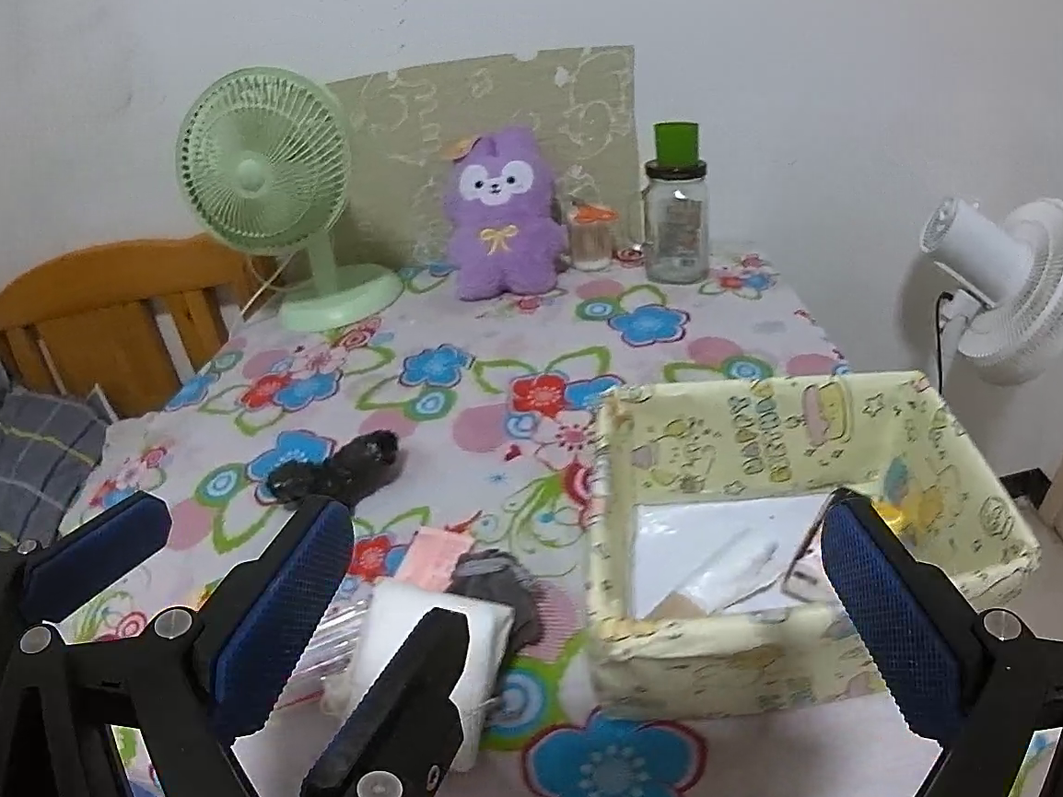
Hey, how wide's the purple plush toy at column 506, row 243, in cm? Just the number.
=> 12.8
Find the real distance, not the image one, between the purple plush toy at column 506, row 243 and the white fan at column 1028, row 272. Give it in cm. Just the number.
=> 69.4
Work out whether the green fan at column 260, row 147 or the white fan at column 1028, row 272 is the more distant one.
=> white fan
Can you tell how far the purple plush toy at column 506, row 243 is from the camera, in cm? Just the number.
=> 64.7
